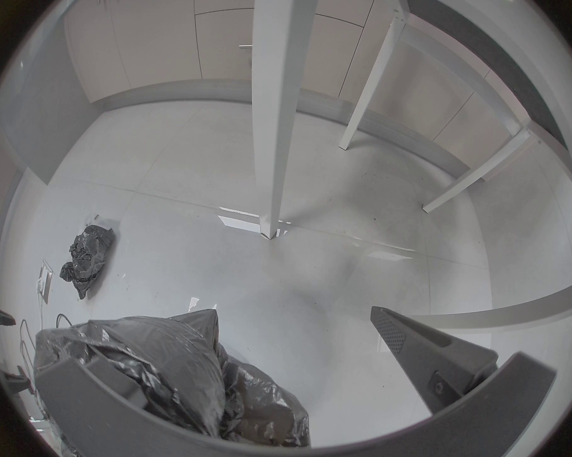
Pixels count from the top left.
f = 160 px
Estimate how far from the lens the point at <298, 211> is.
Close to 354 mm.
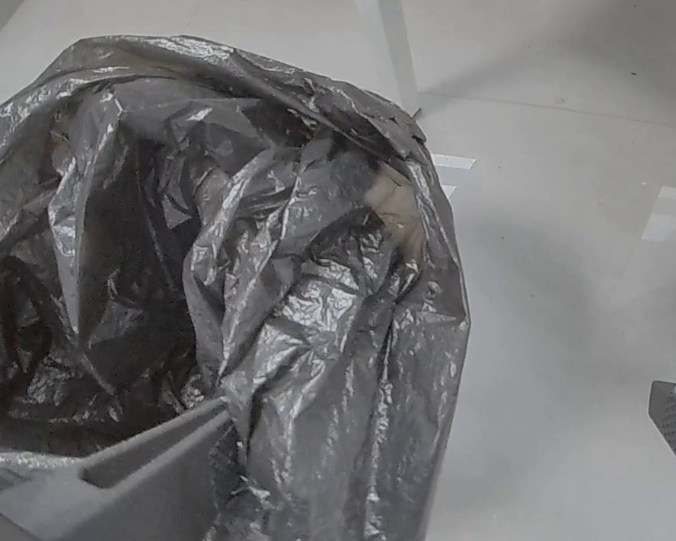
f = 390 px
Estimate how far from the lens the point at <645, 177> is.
Close to 283 mm.
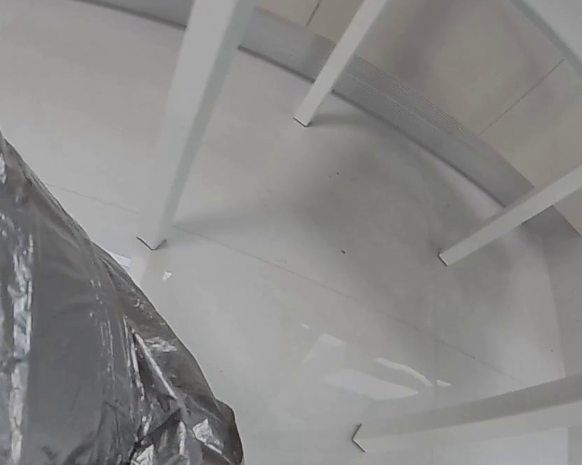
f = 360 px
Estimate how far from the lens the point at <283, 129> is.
Close to 606 mm.
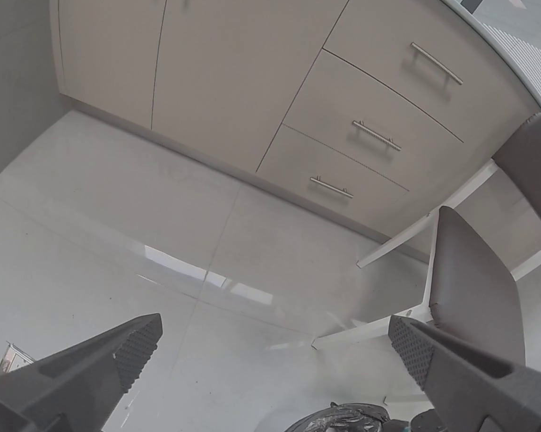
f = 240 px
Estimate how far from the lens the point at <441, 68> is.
Close to 391 mm.
